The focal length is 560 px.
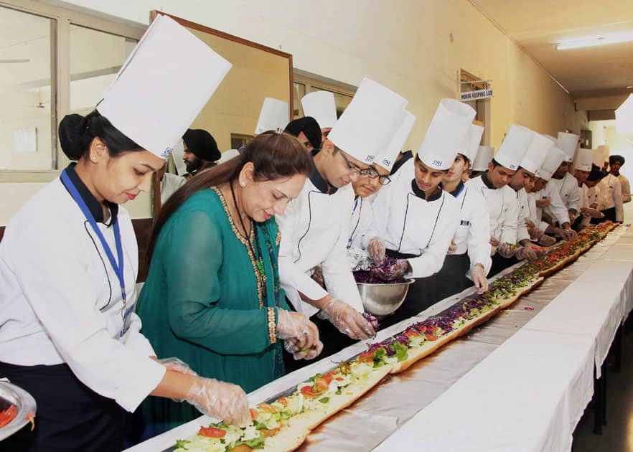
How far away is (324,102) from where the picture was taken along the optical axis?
377cm

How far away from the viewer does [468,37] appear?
727cm

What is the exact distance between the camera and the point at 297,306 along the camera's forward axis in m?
2.21

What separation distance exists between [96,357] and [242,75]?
8.08 ft

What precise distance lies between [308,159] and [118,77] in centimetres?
56

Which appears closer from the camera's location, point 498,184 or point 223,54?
point 223,54

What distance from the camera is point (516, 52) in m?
9.48

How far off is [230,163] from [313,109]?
225 centimetres

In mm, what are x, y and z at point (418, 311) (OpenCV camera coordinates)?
(492, 409, 2670)

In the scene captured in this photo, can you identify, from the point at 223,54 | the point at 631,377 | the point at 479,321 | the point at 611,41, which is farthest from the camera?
the point at 611,41

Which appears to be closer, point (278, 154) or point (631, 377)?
point (278, 154)

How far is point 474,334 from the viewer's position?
2227 millimetres

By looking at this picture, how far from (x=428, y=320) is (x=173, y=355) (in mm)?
1096

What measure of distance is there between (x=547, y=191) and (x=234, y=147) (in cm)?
452

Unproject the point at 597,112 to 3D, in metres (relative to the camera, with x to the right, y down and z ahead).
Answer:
(7.98, -3.23, 15.77)

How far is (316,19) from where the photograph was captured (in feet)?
13.3

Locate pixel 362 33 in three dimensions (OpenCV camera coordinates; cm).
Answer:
(39, -164, 471)

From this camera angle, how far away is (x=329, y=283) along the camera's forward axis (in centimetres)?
232

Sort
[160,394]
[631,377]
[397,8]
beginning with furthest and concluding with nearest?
[397,8] > [631,377] > [160,394]

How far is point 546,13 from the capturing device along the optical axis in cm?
767

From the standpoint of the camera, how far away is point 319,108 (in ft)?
12.4

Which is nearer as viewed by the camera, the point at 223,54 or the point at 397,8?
the point at 223,54

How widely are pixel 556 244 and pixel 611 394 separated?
2171 mm
